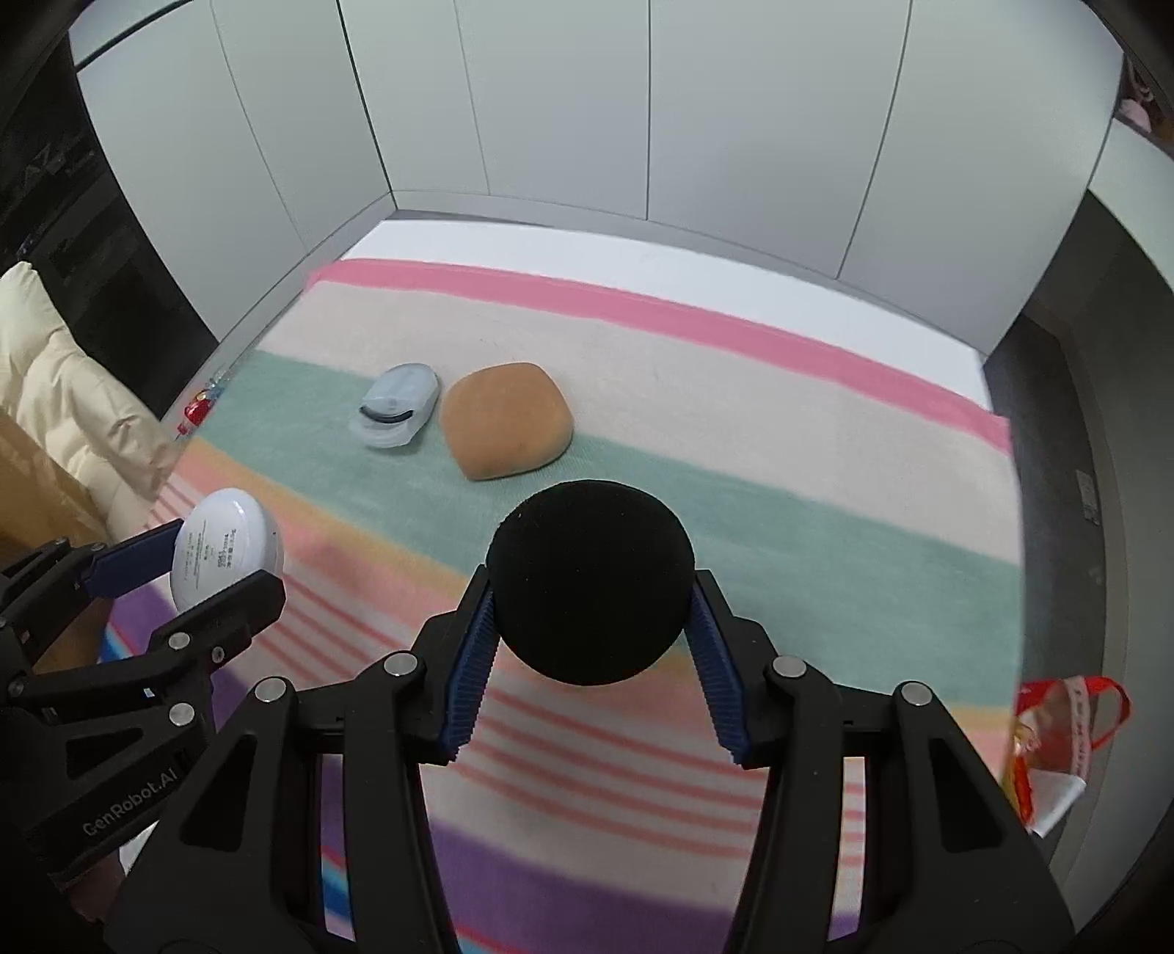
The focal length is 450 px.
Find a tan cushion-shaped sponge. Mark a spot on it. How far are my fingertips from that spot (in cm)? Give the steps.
Where the fingertips would meet: at (592, 586), depth: about 12.9 cm
Tan cushion-shaped sponge: at (507, 419), depth: about 21.4 cm
Forward = object depth - fingertip depth = 21.4 - 12.9 = 8.5 cm
Right of the fingertips: about -4.0 cm
Down from the fingertips: about -5.7 cm
Straight-line distance = sqrt(forward^2 + right^2 + down^2) = sqrt(8.5^2 + (-4.0)^2 + (-5.7)^2) = 11.0 cm
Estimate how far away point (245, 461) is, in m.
0.229
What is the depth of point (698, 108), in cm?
67.7
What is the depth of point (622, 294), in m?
0.278
